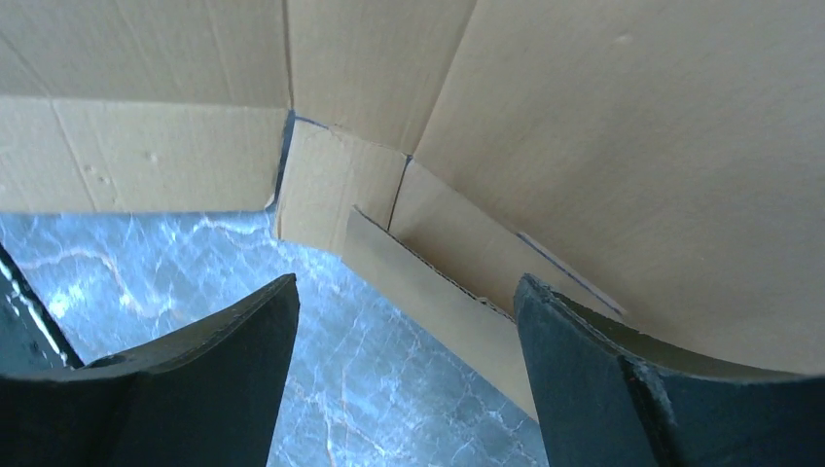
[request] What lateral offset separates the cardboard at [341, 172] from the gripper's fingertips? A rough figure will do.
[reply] 3 centimeters to the left
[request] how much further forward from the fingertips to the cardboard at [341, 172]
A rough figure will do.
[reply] around 7 centimeters
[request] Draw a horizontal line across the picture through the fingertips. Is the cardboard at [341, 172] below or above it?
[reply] above
